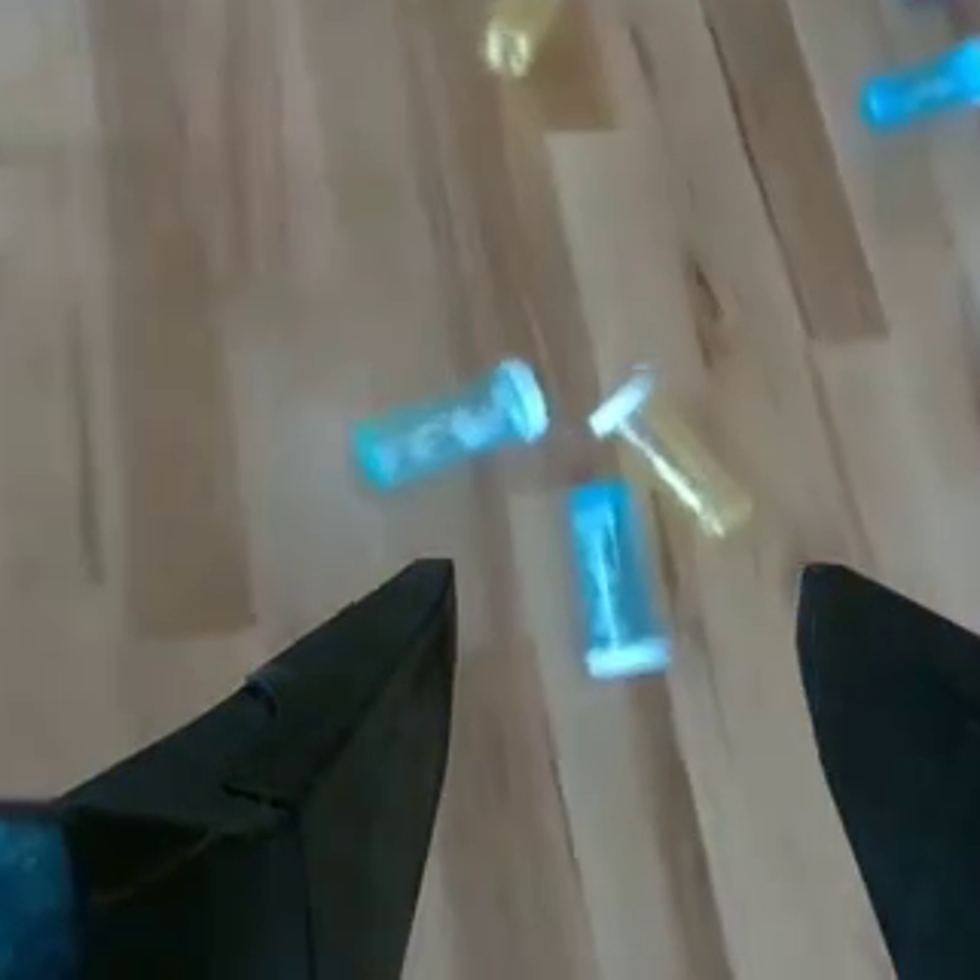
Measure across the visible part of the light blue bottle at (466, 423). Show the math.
True size: about 6.6 cm
Edge pixels: (362, 468), (542, 391)
Size in the image = sqrt((542 - 362)^2 + (468 - 391)^2) = 196 px
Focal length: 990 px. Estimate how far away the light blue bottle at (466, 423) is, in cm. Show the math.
Depth = focal length * true size / size in the image = 990 * 6.6 / 196 = 33.3 cm
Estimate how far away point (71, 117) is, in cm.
34.7
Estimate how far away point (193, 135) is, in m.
0.36
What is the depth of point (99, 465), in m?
0.32
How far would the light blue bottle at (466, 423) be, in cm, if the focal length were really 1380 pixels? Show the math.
Depth = focal length * true size / size in the image = 1380 * 6.6 / 196 = 46.5 cm
